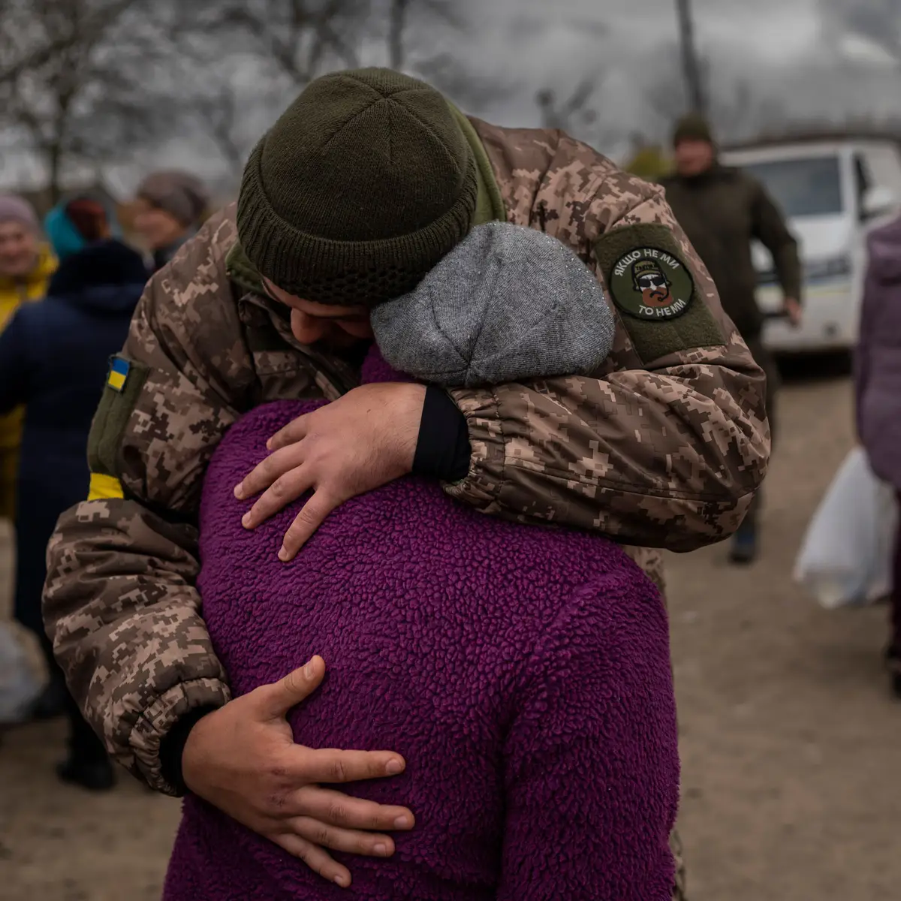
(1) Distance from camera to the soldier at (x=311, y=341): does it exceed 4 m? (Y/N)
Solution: N
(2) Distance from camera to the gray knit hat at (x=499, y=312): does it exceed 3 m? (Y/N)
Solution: N
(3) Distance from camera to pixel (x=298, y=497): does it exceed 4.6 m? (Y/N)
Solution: N
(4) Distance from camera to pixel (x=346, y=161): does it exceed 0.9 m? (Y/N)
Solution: Y
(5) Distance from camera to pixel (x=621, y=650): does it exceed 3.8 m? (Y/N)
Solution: N
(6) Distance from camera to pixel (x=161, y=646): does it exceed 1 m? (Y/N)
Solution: Y
